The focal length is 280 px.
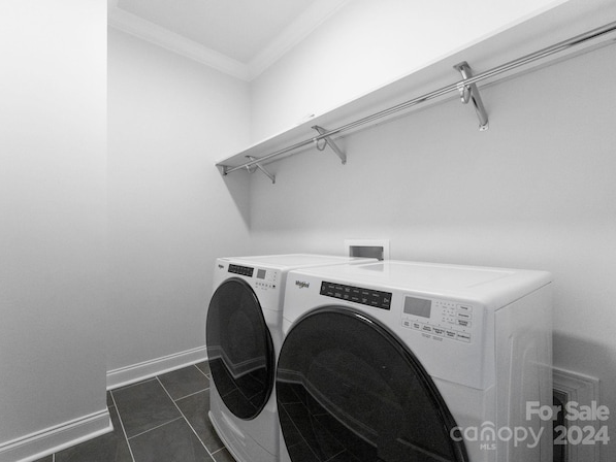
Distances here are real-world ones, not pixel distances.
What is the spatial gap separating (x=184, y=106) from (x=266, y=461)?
233 cm

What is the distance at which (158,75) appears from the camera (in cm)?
207

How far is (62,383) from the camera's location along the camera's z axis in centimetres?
134

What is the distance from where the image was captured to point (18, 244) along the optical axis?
1.24 meters

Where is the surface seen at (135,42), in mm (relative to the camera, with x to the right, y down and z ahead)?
(-1236, -1347, 1974)

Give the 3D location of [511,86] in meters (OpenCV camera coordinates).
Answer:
(0.78, -0.56, 1.09)

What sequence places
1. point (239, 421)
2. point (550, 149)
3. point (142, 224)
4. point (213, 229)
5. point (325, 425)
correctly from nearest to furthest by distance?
1. point (325, 425)
2. point (550, 149)
3. point (239, 421)
4. point (142, 224)
5. point (213, 229)

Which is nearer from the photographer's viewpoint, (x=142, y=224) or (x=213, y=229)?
(x=142, y=224)

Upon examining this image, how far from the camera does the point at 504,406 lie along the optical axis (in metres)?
0.57

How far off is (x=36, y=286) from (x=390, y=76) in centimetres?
202

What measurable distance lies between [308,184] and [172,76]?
136 centimetres

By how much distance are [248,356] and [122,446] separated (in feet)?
2.86

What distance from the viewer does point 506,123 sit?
3.64 ft

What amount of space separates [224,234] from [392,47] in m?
1.81

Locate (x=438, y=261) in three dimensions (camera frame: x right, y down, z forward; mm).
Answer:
(598, 141, 1302)

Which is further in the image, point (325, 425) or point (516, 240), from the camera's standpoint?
point (516, 240)

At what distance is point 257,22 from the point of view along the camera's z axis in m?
1.97

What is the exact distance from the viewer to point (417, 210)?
1391 millimetres

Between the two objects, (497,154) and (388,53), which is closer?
(497,154)

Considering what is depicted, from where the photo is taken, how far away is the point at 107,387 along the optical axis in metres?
1.85

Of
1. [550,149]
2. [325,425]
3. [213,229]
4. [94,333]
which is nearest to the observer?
[325,425]

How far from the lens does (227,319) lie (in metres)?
1.29

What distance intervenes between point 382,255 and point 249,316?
2.56 ft
